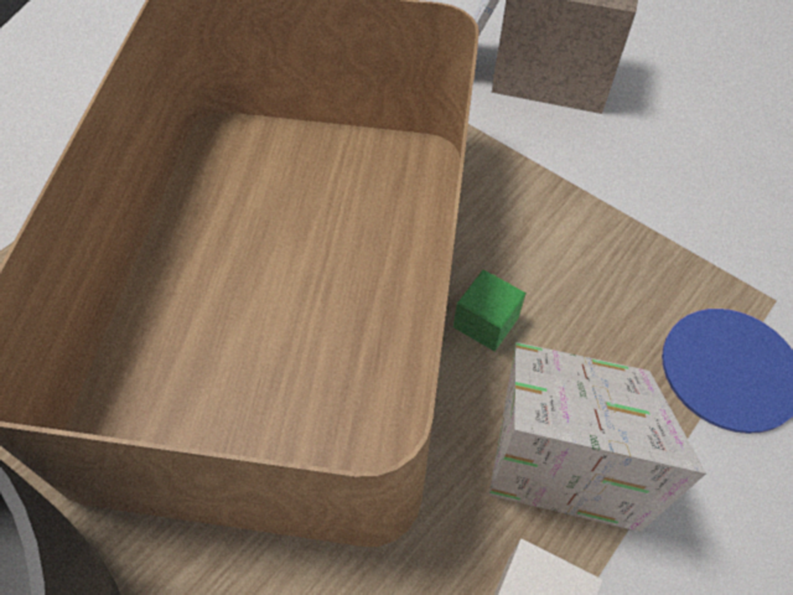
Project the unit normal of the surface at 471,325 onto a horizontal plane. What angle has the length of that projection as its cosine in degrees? 0
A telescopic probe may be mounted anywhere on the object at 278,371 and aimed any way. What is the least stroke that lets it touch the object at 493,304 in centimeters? 0.7
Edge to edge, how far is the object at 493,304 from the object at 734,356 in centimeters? 9.6
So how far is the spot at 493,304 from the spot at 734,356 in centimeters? 16.4
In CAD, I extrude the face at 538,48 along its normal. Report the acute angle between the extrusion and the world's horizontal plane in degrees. 0
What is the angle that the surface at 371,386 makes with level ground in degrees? 0
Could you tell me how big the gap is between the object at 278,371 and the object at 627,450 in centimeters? 3.9
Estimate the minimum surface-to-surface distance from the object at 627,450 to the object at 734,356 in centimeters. 0.9
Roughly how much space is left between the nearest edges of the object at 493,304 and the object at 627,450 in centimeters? 0.8
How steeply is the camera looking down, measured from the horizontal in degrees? 57
